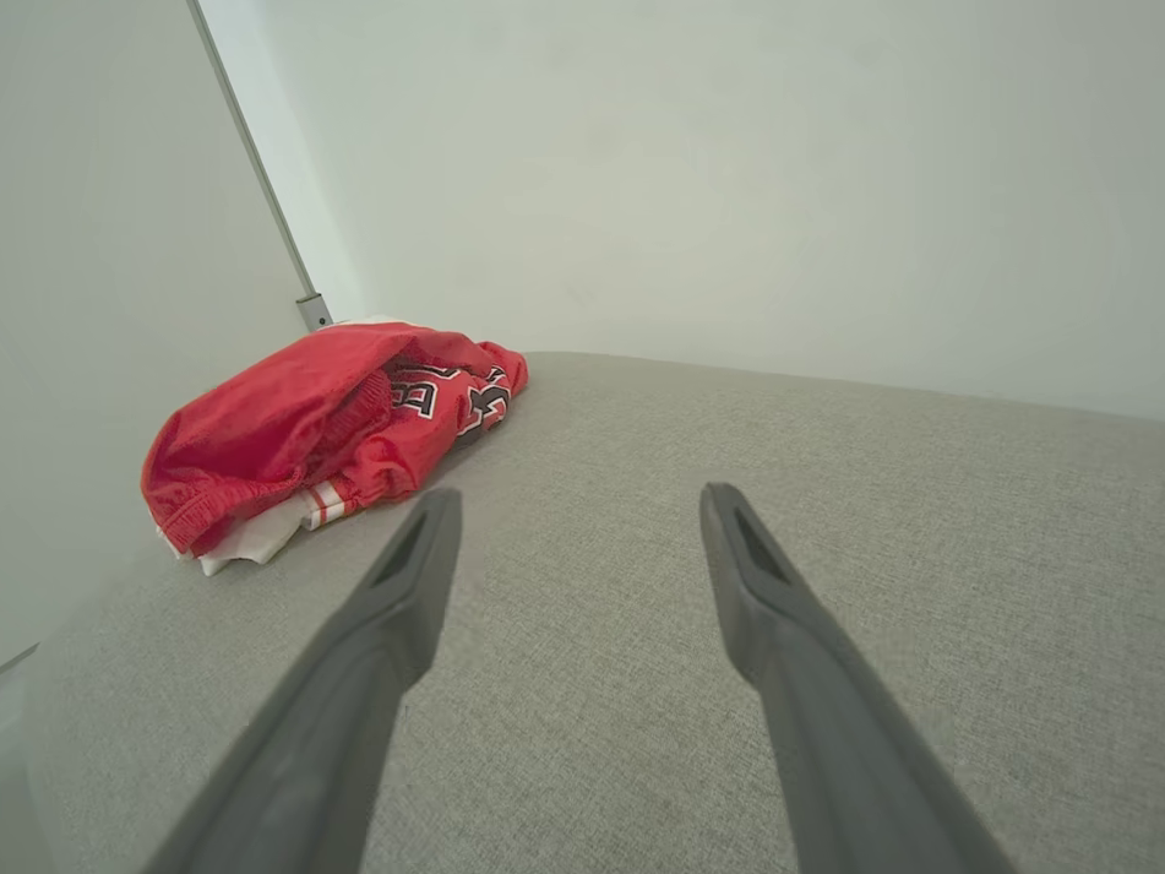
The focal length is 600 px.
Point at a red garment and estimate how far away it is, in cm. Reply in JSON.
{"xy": [348, 412], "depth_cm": 36.2}
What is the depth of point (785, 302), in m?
0.581
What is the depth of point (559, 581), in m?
0.276
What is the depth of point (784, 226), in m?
0.545
